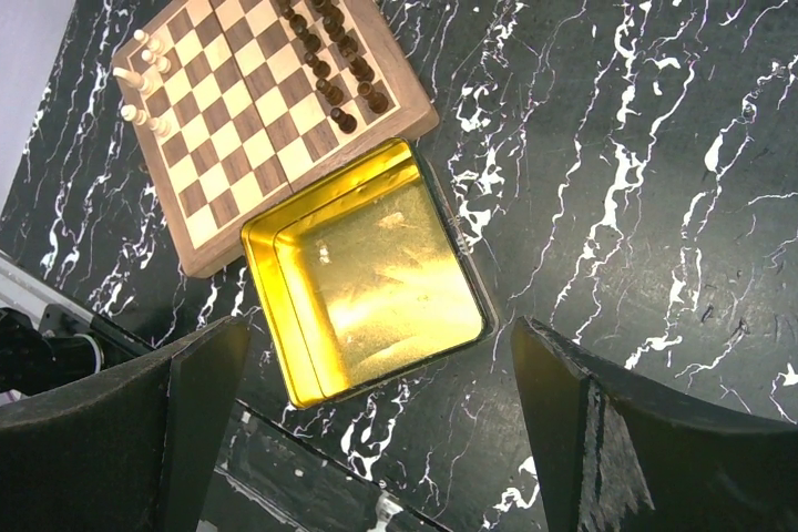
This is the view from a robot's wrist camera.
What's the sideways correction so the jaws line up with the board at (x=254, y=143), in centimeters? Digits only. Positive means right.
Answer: -12.8
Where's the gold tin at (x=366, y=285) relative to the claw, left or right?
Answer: left
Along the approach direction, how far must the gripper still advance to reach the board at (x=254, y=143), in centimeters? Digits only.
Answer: 30.5
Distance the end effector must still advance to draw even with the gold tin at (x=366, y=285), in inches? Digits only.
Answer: 7.1
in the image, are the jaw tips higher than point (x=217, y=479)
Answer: yes
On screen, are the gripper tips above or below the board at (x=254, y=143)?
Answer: below
